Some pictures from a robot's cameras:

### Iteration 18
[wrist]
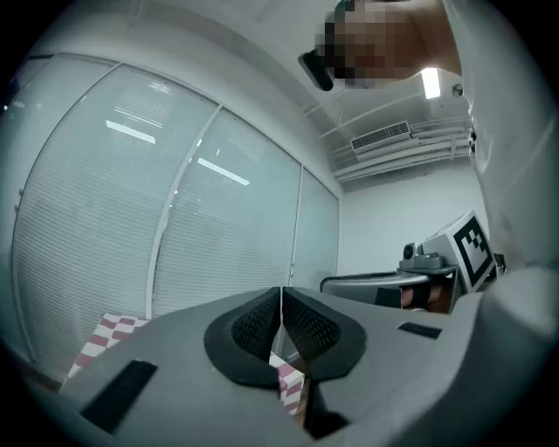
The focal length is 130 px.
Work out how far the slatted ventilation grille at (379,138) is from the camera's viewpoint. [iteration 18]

1.52 m

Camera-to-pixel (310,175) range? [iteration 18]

1.71 m


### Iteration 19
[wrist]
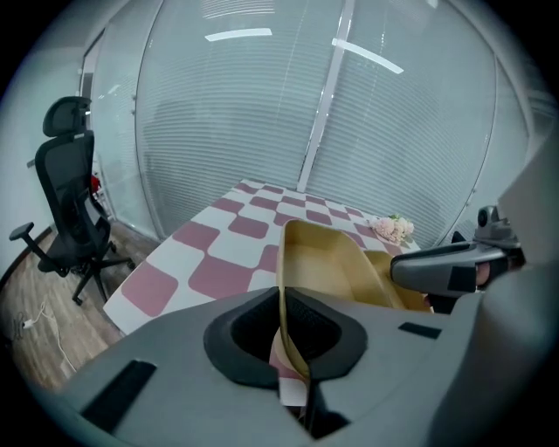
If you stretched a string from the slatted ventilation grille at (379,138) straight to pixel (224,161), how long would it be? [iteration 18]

2.19 m

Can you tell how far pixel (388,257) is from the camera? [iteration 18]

1.55 m

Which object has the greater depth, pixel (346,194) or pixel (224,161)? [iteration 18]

Pixel (346,194)

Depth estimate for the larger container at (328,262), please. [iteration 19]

0.18 m

